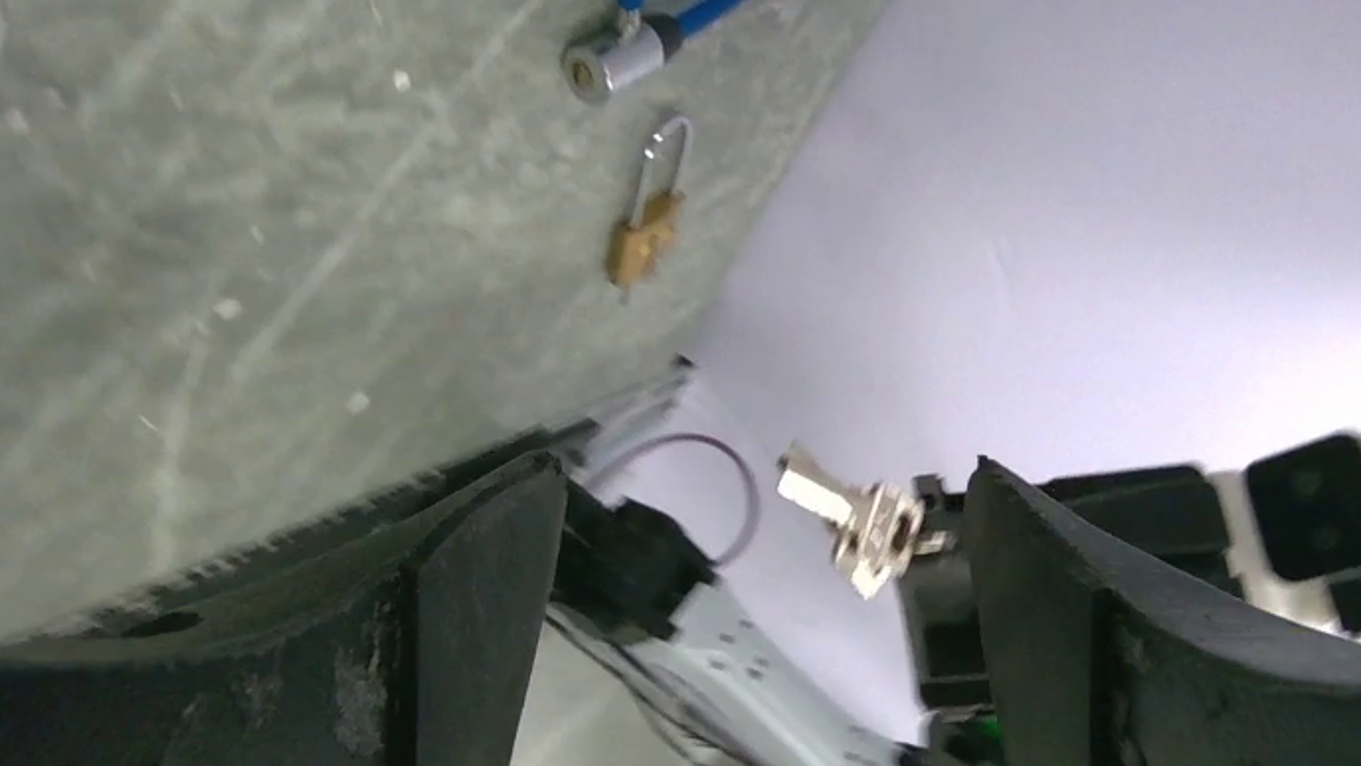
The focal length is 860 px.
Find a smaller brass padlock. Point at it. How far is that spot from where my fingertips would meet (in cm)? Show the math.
Where the fingertips would meet: pixel (762, 470), depth ≈ 14.9 cm
Smaller brass padlock: pixel (643, 236), depth ≈ 51.7 cm
Forward = object depth − fingertip depth = 51.7 − 14.9 = 36.8 cm
Right of the fingertips ≈ -8.7 cm
Down from the fingertips ≈ -9.8 cm
Straight-line distance = √(forward² + right² + down²) = √(36.8² + (-8.7)² + (-9.8)²) = 39.1 cm
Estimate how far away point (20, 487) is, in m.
0.255
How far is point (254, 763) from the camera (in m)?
0.064
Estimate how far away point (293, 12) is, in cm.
23.7
